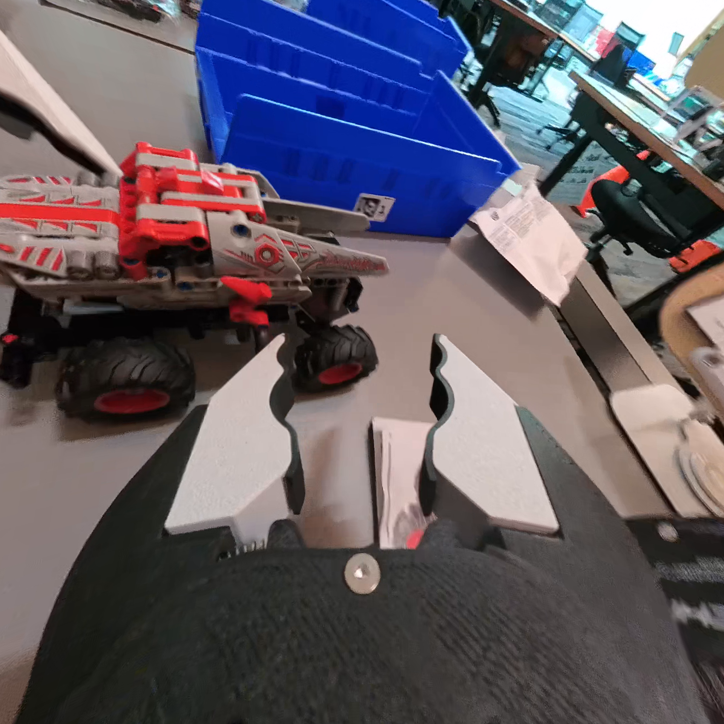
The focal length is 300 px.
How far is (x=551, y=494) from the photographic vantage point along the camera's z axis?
6.6cm

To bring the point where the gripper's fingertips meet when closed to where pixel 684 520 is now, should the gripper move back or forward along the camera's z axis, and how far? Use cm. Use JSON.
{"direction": "forward", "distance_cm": 7.0}

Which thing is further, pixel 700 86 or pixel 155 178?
pixel 700 86

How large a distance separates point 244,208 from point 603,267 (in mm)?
2693

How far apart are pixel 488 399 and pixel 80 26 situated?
59.2 centimetres

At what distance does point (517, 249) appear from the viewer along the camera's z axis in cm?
36.3

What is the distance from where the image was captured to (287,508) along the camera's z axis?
0.07 m

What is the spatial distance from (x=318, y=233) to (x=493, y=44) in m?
3.55

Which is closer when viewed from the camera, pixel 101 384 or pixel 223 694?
pixel 223 694

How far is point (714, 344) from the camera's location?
0.25m

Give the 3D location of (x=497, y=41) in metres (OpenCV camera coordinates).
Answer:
(1.084, -2.565, 2.430)

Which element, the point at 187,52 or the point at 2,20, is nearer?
the point at 2,20

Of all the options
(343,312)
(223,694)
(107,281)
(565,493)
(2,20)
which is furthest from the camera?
(2,20)

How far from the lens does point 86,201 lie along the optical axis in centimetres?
12.4

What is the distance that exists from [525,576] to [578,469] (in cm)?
3.4

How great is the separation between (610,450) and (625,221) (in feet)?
6.61

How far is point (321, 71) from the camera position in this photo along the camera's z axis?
35.8 centimetres

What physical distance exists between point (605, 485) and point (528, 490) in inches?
11.62

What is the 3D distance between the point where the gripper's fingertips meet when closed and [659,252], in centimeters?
241.4

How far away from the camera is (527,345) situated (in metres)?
0.34

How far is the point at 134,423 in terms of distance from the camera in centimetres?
17.5

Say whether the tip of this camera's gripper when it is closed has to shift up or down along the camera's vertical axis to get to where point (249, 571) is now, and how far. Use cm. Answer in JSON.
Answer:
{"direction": "down", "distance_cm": 4.9}

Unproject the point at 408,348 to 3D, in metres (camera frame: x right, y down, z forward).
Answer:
(0.043, -0.013, 0.279)

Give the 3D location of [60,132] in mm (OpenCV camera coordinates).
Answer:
(-129, -98, 130)

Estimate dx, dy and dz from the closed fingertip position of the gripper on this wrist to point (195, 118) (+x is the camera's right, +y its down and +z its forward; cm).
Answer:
(-18.5, -25.6, 18.5)

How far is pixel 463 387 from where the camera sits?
0.10 meters

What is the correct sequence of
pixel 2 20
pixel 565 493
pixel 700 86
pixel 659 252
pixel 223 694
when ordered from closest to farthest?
pixel 223 694 < pixel 565 493 < pixel 2 20 < pixel 700 86 < pixel 659 252
